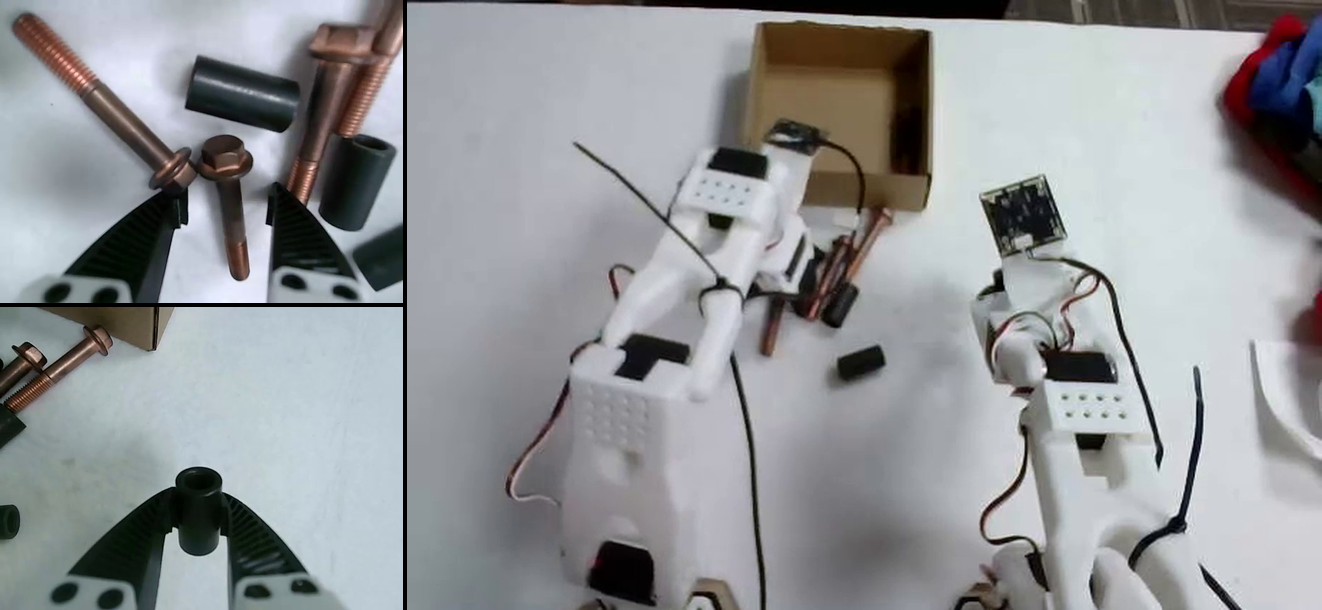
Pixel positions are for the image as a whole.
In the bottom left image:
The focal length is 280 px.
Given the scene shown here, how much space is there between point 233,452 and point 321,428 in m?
0.07

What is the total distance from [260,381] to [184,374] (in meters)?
0.06

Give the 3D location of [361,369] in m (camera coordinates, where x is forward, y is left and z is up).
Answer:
(0.244, -0.131, 0.076)

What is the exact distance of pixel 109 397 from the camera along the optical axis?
19.2 cm

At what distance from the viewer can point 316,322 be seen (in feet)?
0.81

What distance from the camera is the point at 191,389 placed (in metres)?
0.21

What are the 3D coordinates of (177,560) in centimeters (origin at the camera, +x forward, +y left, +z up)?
(17.4, 1.8, -6.2)

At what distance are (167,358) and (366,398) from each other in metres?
0.17

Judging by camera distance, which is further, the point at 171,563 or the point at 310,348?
the point at 310,348

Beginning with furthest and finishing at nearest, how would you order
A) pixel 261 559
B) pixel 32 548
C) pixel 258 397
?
1. pixel 258 397
2. pixel 32 548
3. pixel 261 559

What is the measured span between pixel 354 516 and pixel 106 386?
19.7 centimetres

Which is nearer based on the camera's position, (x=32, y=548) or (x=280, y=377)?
(x=32, y=548)

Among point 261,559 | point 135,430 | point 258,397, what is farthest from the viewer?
point 258,397

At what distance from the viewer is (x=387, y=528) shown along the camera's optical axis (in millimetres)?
209

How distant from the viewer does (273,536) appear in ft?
0.33

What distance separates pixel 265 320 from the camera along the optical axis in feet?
0.78

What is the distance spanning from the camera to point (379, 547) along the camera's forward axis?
0.20m

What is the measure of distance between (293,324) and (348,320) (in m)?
0.06

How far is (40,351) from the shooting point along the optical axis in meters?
0.17

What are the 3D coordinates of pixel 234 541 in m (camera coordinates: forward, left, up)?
(0.097, -0.009, -0.028)

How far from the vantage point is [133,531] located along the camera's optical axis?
10.0cm

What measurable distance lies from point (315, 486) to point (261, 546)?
0.13m
